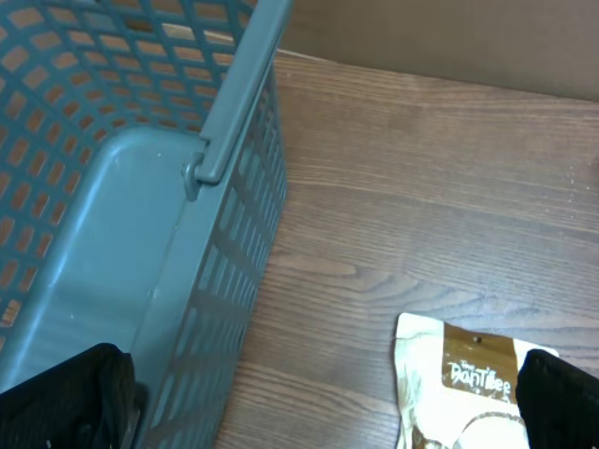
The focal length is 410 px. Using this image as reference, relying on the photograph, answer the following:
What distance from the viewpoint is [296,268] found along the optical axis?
1.441ft

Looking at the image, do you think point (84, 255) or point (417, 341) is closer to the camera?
point (417, 341)

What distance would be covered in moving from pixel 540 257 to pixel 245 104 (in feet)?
1.199

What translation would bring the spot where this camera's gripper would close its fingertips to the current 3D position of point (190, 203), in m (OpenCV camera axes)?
(-0.049, -0.043, 0.076)

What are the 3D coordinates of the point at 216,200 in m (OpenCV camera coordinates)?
(-0.034, -0.010, 0.170)

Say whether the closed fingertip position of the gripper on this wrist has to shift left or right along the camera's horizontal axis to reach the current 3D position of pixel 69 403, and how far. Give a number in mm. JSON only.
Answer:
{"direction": "left", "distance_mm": 47}

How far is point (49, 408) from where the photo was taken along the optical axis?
7.3 cm

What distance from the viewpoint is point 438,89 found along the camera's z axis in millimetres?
486

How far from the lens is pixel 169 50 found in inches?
13.05

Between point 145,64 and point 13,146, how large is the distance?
0.131m

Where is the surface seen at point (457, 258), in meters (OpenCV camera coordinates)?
(0.167, 0.036, 0.419)

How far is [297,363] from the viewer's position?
40.8 cm

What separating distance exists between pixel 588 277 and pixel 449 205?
155 mm

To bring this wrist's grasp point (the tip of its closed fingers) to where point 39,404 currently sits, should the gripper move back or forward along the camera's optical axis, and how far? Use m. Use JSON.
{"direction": "back", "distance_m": 0.025}

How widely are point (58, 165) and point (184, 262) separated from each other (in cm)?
32.1

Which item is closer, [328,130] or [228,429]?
[228,429]

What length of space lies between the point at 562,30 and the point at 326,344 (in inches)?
15.50

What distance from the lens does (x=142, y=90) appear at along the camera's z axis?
0.406 metres

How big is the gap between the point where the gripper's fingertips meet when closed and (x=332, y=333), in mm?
329

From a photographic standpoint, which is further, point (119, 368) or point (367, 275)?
point (367, 275)

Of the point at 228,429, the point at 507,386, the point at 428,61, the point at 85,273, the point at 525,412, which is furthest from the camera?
the point at 428,61

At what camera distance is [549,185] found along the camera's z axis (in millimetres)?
430

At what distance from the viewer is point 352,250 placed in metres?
0.437

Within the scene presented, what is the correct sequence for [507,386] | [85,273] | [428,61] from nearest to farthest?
[507,386] < [85,273] < [428,61]

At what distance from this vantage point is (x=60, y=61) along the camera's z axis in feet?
1.210

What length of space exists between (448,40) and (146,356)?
0.444m

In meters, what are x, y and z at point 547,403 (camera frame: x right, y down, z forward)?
(0.052, 0.038, 0.082)
